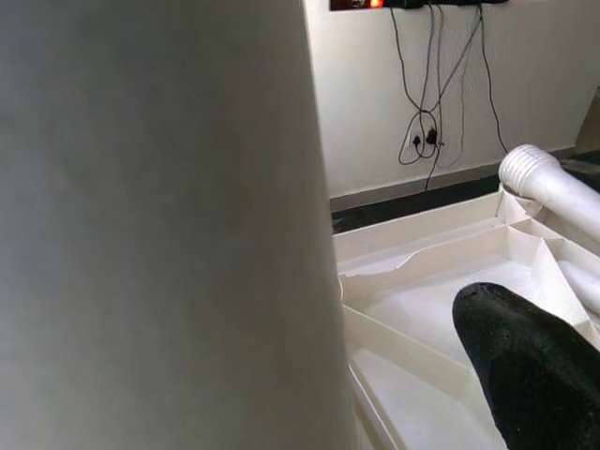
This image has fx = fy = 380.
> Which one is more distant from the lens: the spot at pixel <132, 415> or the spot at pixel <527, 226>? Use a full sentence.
In terms of distance to the camera, between the spot at pixel <132, 415> and the spot at pixel <527, 226> the larger belongs to the spot at pixel <527, 226>.
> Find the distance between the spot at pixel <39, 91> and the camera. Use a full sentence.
The camera's distance to the spot at pixel <39, 91> comes out to 0.044 m.
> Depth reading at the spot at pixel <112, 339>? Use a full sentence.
Measured from the camera, the spot at pixel <112, 339> is 0.046 m away.
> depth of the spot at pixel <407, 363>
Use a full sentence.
The depth of the spot at pixel <407, 363> is 0.226 m.
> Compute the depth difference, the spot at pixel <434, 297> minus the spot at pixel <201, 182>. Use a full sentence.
Taking the spot at pixel <201, 182> as the reference, the spot at pixel <434, 297> is farther away by 0.226 m.
